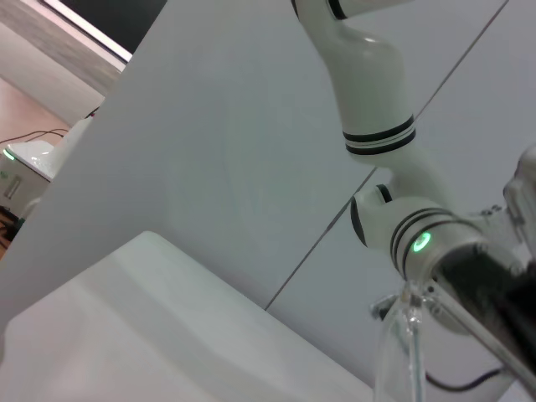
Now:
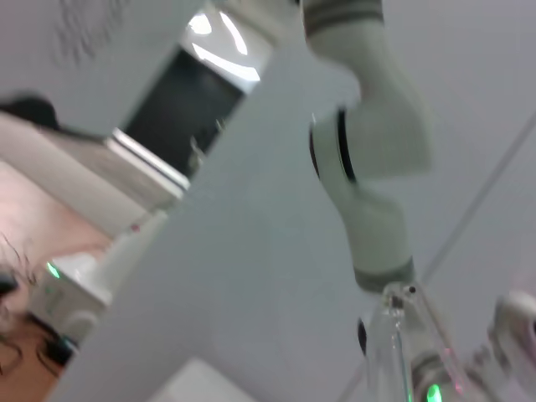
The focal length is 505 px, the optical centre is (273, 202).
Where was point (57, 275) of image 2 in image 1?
[12, 159]
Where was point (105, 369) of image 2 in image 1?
[50, 244]
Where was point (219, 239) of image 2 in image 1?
[167, 113]
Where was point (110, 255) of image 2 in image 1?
[68, 142]
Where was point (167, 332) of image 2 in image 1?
[115, 209]
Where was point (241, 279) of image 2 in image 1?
[192, 157]
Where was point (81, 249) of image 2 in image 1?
[40, 138]
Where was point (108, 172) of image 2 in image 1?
[68, 59]
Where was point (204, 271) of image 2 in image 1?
[153, 148]
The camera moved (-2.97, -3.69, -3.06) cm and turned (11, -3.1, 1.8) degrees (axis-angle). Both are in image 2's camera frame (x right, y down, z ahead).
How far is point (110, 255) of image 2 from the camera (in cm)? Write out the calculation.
Same point in image 1: (68, 142)
Lens distortion: small
Corrected for the turn = (68, 142) rotated by (-11, 3.1, -1.8) degrees = (100, 245)
Disparity in x = 100 - 110 = -10 px
Pixels from centre = 100 - 273 = -173 px
Depth = (focal length * move right - pixels from centre * move ahead) / disparity = (505 * (-2.97) - (-173) * (-3.06)) / (-10) = (-1499.85 - 529.38) / (-10) = -2029.23 / (-10) = 202.9 cm
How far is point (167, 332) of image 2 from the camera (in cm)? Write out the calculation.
Same point in image 1: (115, 209)
Lens distortion: small
Corrected for the turn = (115, 209) rotated by (-11, 3.1, -1.8) degrees = (143, 311)
Disparity in x = 143 - 167 = -24 px
Pixels from centre = 143 - 273 = -130 px
Depth = (focal length * move right - pixels from centre * move ahead) / disparity = (505 * (-2.97) - (-130) * (-3.06)) / (-24) = (-1499.85 - 397.8) / (-24) = -1897.65 / (-24) = 79.1 cm
